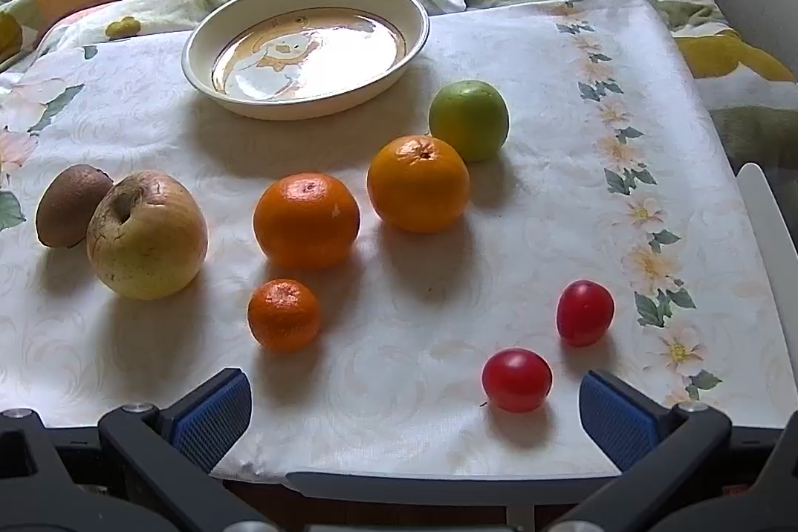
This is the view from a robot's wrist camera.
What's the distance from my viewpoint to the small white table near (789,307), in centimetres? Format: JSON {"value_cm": 26.1}
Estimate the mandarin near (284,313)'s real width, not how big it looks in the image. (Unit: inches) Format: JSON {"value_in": 1.5}
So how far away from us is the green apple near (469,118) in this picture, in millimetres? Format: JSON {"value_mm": 335}
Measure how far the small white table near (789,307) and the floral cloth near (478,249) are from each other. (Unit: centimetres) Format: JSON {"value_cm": 18.9}
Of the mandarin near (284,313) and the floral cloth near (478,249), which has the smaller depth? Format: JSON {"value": "mandarin"}
